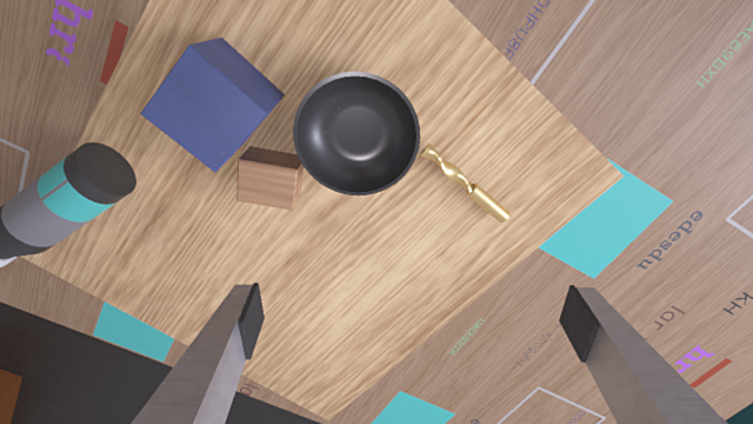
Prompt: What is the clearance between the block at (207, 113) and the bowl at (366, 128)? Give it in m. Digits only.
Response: 0.015

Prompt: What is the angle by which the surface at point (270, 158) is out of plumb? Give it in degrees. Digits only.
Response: 1

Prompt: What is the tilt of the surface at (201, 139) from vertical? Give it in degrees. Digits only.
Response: 90

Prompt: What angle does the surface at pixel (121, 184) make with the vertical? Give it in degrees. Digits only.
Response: 0

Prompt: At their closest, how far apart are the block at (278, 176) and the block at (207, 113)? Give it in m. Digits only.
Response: 0.005

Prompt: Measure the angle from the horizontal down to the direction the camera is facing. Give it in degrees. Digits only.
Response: 63

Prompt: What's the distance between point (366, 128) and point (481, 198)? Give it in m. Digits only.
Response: 0.114

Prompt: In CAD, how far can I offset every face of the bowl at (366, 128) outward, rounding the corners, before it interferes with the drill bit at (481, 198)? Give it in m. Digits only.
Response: 0.013

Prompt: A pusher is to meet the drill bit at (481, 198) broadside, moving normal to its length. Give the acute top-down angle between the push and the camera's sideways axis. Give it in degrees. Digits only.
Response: 51

